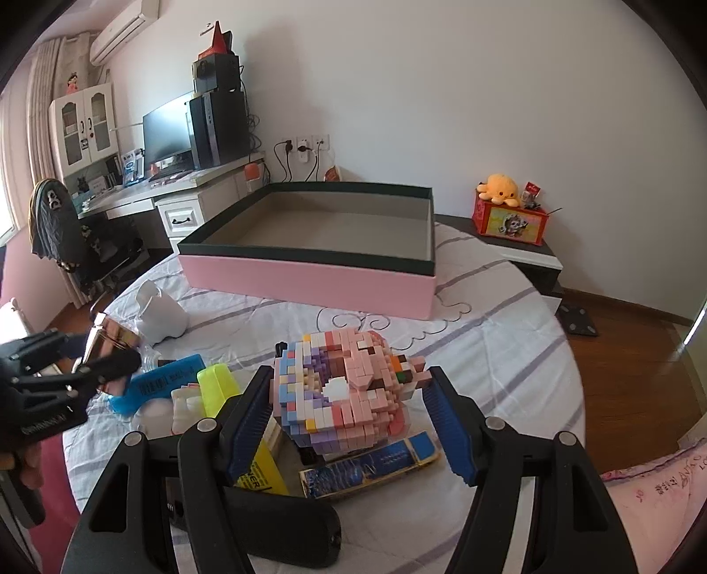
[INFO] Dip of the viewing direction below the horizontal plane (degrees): 36
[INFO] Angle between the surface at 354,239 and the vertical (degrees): 90
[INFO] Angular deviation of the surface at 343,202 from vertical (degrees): 4
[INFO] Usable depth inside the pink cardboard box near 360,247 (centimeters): 5
